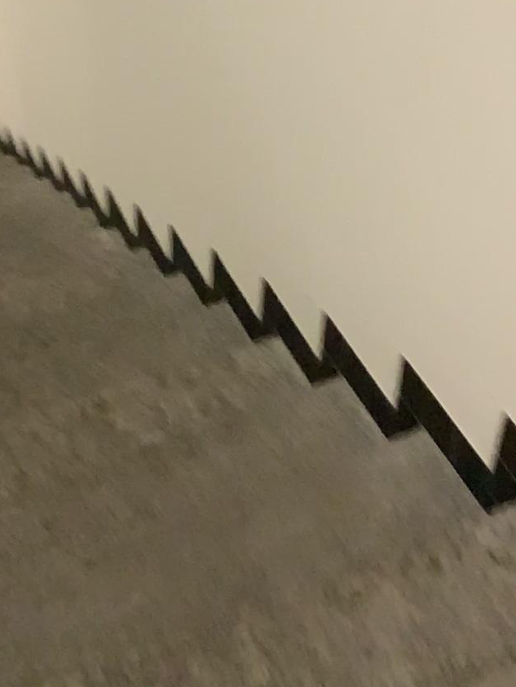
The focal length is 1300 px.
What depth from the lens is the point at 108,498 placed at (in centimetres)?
257

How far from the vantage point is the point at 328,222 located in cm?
265

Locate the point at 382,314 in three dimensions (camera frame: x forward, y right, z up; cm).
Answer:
(254, 24, 6)

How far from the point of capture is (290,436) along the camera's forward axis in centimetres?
270

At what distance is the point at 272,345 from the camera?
3.07m

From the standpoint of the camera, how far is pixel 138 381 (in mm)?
3087

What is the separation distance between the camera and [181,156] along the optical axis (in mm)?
3357

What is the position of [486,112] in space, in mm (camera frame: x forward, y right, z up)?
(1989, 351, 352)

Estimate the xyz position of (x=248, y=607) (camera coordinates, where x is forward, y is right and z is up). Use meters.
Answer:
(2.14, -0.02, -0.41)

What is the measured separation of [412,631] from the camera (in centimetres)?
203

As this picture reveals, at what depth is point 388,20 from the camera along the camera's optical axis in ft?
7.14

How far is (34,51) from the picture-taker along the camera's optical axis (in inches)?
178
